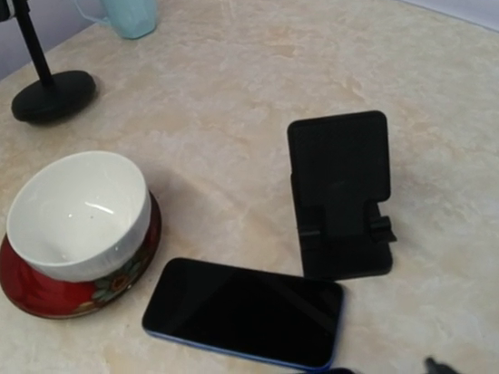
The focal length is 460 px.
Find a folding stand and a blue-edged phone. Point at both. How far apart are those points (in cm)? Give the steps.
Folding stand: pixel (343, 197), depth ≈ 32.0 cm
Blue-edged phone: pixel (246, 312), depth ≈ 33.3 cm
Offset in the image plane ≈ 11.0 cm
Depth offset = 33.3 - 32.0 = 1.3 cm
Distance = sqrt(offset in the image plane^2 + depth offset^2) = sqrt(11.0^2 + 1.3^2) = 11.1 cm
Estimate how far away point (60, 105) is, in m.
0.54
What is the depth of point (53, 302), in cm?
36.7
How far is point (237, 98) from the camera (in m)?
0.53
